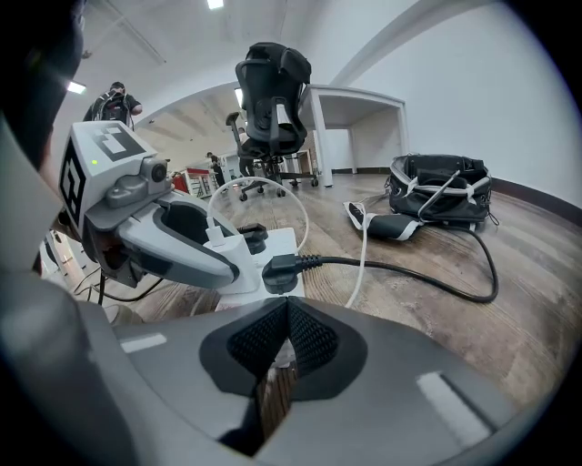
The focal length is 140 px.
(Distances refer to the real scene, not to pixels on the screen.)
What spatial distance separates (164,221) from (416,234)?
0.387 m

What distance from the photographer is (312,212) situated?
46.1cm

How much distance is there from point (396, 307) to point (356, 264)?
0.209ft

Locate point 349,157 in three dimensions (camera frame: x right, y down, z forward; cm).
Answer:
(96.8, -117.6, 197.8)

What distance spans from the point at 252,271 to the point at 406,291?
17.2cm

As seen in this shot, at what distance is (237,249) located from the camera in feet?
0.371

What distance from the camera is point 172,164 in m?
4.267

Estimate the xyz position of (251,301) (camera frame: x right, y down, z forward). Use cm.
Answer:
(-3.7, 6.9, 12.1)

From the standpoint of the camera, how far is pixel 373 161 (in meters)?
1.533

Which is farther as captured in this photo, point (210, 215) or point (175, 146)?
point (175, 146)

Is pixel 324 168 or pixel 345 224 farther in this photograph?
pixel 324 168

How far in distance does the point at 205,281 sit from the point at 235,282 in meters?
0.034

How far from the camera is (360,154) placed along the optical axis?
5.612 feet

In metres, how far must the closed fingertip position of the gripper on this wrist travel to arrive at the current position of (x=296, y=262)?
0.033

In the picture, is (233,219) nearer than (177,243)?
No

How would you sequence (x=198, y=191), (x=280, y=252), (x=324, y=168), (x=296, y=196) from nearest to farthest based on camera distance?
(x=280, y=252)
(x=296, y=196)
(x=324, y=168)
(x=198, y=191)

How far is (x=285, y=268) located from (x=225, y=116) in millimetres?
6564

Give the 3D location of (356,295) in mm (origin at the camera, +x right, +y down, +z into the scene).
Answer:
(76, 74, 138)

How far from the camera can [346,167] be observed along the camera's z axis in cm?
216.9

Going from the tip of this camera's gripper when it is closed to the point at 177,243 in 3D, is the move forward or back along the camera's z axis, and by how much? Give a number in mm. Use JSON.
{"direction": "back", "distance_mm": 21}

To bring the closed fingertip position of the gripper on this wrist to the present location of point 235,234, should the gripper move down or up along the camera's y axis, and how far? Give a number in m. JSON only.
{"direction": "up", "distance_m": 0.049}

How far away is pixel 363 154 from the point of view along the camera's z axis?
5.447ft

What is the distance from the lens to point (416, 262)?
0.504ft

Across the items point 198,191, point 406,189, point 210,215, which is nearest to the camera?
point 210,215

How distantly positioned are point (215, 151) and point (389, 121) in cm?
590.4

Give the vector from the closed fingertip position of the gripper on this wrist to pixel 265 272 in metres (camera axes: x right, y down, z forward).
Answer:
(-0.015, -0.014, 0.018)

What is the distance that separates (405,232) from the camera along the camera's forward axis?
0.172 metres
